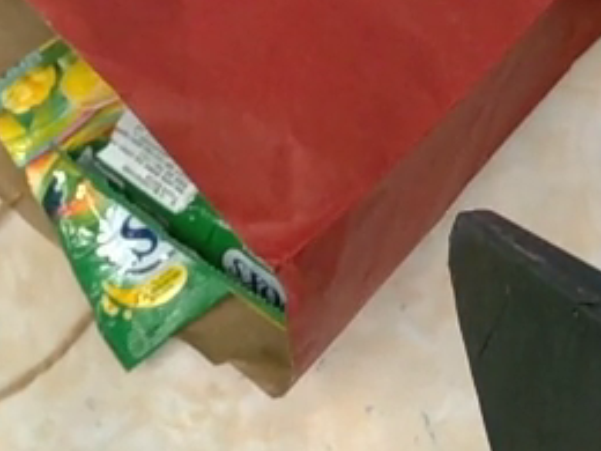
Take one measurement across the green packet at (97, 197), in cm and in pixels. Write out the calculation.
Actual size ≈ 15.0 cm
Endpoints: (19, 66), (177, 330)
Apparent size = √((177 - 19)² + (330 - 66)²) = 308 px
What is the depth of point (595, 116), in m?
0.433
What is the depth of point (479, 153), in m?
0.368
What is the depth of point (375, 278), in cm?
34.2
